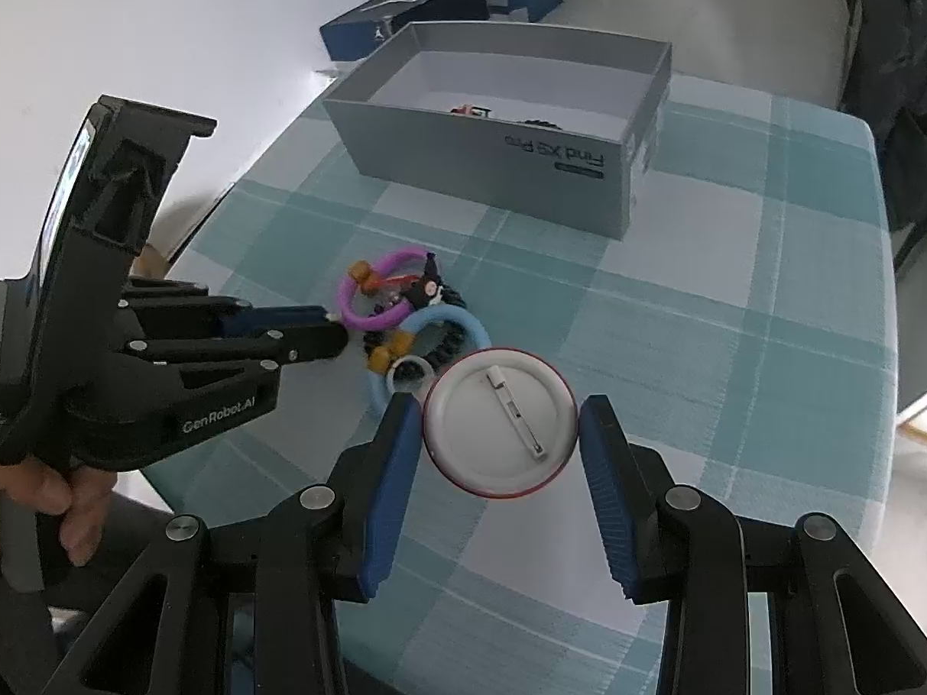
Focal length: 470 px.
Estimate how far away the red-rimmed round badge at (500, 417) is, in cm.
12.5
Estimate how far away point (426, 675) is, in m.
0.13
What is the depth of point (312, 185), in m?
0.30
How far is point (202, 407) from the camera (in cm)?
12.0
